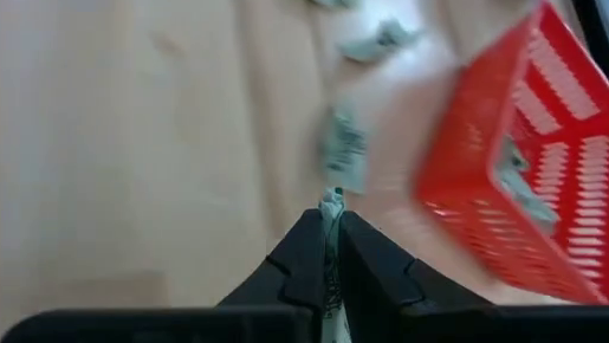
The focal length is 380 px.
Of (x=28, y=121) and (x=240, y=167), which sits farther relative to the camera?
(x=240, y=167)

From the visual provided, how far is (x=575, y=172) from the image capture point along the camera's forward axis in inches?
10.20

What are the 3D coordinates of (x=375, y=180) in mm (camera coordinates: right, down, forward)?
(37, 4, 200)

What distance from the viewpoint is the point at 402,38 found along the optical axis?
232mm

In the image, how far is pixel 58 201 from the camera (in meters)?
0.125

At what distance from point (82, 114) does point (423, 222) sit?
0.170m

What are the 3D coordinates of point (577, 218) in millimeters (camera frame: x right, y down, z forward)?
(167, 29, 236)

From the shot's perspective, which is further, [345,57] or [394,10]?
[394,10]

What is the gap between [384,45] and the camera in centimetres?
22.3

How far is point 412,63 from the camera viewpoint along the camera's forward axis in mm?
240

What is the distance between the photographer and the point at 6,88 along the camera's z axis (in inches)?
4.89

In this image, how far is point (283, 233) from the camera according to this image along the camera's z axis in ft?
0.542

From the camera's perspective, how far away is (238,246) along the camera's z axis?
0.504 feet

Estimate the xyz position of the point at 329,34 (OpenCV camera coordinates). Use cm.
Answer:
(1.3, -7.4, 20.8)

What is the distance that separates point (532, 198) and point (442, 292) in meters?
0.205

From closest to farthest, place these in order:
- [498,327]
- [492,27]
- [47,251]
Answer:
[498,327]
[47,251]
[492,27]

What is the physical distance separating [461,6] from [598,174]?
0.495 ft

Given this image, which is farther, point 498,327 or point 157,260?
point 157,260

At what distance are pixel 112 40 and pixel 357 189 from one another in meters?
0.119

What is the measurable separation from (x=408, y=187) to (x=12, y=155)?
0.574ft

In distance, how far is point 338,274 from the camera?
9.6 centimetres

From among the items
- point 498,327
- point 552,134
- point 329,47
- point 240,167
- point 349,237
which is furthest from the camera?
point 552,134

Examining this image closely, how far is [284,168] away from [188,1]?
0.277ft
